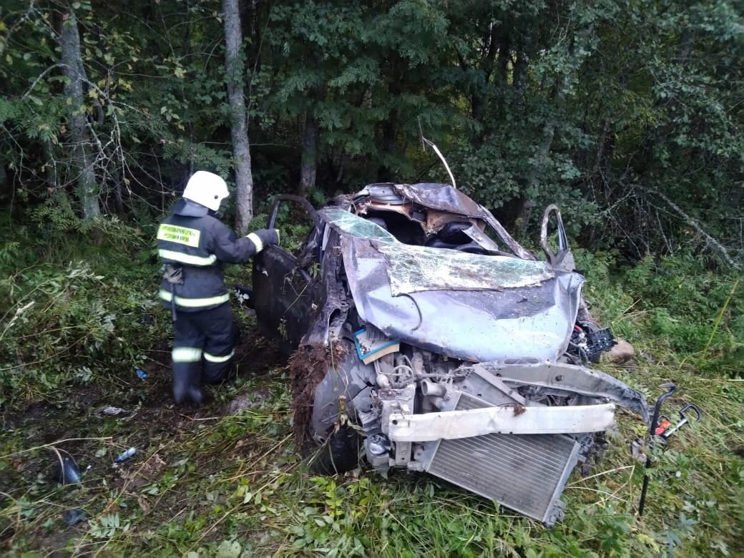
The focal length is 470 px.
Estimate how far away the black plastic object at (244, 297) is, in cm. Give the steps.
Edge pixels: (247, 287), (247, 308)
Real size ≈ 18.6 cm
Size in pixels = 308 - 287 = 21 px
Distance = focal length × real size / size in pixels = 470 × 18.6 / 21 = 416.3 cm
